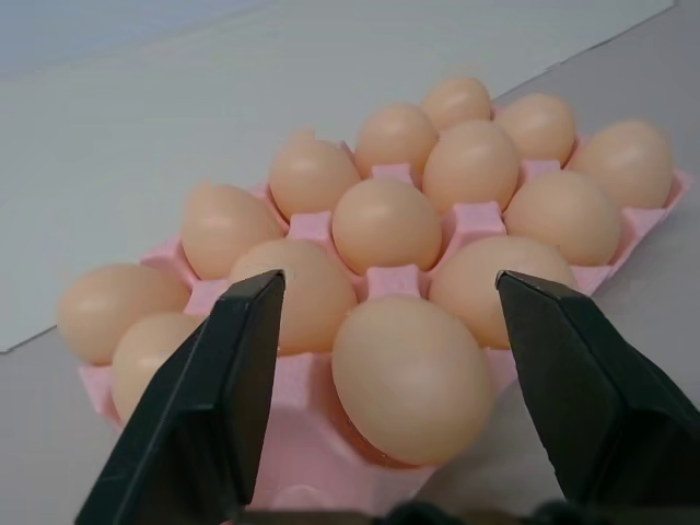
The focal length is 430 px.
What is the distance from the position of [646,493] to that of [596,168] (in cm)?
15.5

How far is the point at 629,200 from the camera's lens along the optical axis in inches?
7.08

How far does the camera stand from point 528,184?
168 millimetres

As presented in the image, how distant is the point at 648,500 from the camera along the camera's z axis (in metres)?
0.064

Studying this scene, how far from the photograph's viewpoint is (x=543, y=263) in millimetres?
137

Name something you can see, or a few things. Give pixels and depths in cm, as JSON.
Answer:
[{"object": "pink egg carton", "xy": [313, 432], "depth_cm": 12.6}]

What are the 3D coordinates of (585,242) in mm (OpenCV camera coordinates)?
(86, -8, 157)

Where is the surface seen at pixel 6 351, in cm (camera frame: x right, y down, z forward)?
(-15.6, 3.9, 19.2)

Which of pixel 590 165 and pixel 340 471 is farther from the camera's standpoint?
pixel 590 165

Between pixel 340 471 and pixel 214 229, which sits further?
pixel 214 229

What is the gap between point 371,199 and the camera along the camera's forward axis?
16.4 cm

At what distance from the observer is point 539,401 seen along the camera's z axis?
8.4 cm

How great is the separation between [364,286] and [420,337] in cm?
4.5

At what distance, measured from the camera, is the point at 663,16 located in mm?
411

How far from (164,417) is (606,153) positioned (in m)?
0.198

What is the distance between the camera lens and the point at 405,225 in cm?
16.3

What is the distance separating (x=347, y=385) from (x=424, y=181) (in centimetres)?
11.0

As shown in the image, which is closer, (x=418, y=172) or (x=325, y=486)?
(x=325, y=486)
